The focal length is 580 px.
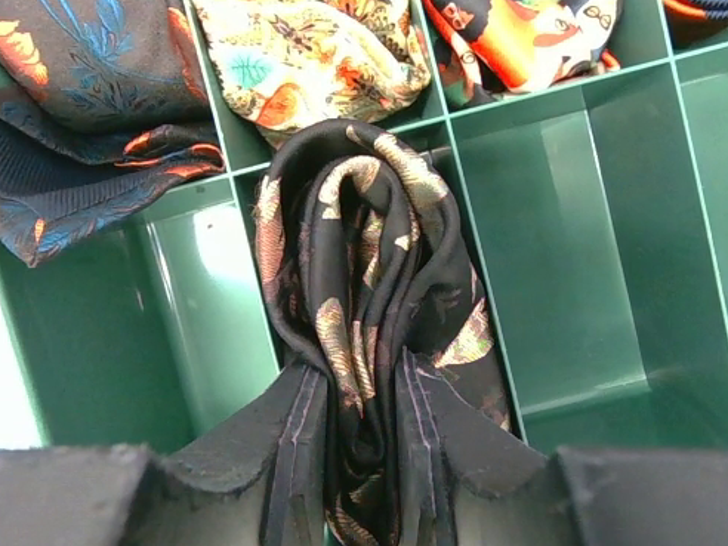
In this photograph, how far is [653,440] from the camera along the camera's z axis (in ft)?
0.64

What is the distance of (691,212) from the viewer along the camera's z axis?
0.16 meters

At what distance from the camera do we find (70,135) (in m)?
0.18

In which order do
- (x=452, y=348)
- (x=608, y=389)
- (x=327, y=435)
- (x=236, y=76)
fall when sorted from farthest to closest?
(x=608, y=389), (x=236, y=76), (x=452, y=348), (x=327, y=435)

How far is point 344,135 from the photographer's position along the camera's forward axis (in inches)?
4.77

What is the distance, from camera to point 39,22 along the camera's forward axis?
15.9cm

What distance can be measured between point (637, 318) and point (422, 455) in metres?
0.17

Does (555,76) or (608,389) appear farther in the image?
(608,389)

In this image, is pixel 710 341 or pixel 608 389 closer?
pixel 710 341

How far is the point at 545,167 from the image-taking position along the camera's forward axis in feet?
0.71

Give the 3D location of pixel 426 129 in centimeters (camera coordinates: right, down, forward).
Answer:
(1.7, -4.0, 16.0)

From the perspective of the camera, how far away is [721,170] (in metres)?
0.21

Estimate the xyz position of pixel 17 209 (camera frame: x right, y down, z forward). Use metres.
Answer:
(-0.077, -0.014, 0.128)

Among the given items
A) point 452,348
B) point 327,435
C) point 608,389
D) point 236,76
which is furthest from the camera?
point 608,389

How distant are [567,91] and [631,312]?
0.336 ft

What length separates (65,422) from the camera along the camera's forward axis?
16.1 centimetres

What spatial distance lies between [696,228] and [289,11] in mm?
125

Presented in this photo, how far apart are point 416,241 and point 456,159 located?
0.04 m

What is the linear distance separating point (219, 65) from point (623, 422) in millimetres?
183

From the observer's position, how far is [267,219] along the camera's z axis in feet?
0.39

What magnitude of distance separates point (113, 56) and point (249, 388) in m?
0.13

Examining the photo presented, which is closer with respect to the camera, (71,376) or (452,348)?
(452,348)

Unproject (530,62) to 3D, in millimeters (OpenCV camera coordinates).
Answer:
(44, -56, 154)
